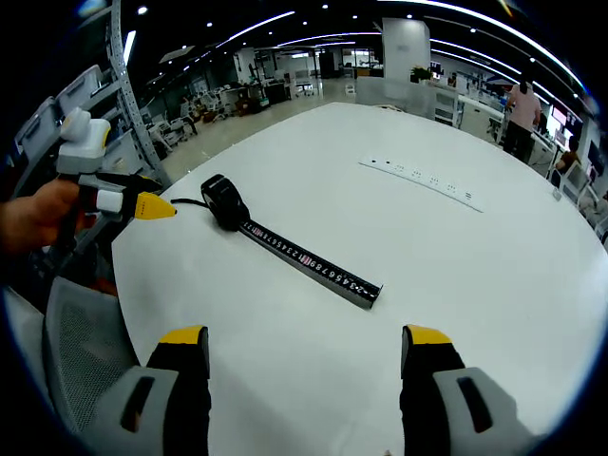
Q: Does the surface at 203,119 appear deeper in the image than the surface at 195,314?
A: Yes
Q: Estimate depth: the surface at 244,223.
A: About 31.7 cm
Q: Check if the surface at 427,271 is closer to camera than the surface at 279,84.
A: Yes
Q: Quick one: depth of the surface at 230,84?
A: About 382.8 cm
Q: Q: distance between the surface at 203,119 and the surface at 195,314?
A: About 541.1 cm
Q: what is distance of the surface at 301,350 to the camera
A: About 19.3 cm
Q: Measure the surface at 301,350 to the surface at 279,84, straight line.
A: About 546.5 cm
